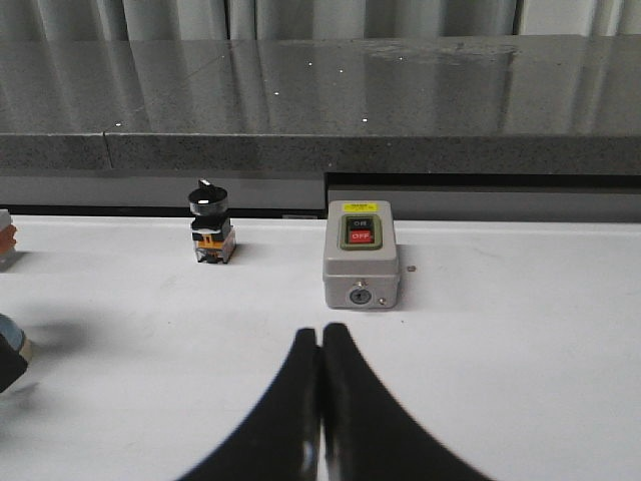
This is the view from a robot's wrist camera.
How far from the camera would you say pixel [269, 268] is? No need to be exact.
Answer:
0.45m or so.
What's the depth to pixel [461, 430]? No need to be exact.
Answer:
Estimated at 0.29m.
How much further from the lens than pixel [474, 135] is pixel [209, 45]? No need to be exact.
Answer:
About 0.52m further away.
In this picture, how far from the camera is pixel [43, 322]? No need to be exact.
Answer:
Depth: 0.39m.
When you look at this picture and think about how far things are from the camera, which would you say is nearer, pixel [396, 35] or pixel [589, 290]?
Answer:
Pixel [589, 290] is in front.
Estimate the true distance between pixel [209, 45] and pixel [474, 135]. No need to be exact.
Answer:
approx 0.69m
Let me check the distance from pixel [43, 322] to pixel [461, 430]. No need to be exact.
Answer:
I'd say 0.32m.
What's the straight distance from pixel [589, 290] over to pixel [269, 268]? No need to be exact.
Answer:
That's roughly 0.27m.
